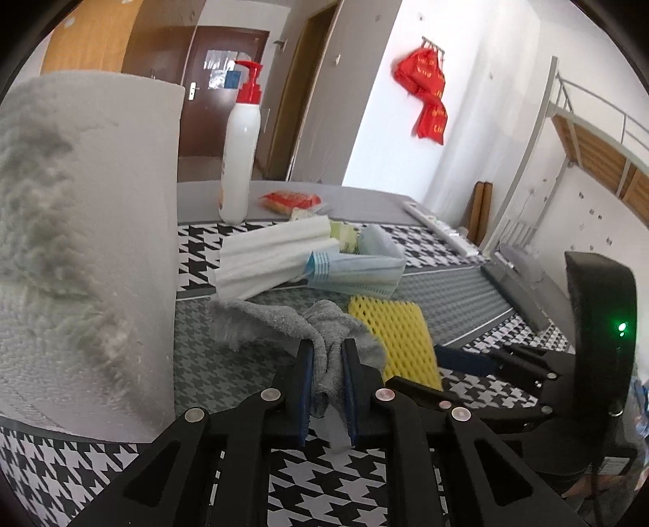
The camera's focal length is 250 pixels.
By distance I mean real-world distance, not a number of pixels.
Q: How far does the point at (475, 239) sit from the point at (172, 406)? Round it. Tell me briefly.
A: Around 2.54 meters, point to point.
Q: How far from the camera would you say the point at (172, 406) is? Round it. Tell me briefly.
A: Its depth is about 0.11 meters.
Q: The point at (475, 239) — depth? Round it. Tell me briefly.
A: About 2.08 meters from the camera.
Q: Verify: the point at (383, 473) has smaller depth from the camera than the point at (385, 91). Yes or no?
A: Yes.
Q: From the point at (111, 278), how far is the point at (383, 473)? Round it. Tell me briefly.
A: That's roughly 0.17 meters.
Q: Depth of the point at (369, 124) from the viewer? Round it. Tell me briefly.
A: Maybe 1.15 meters.
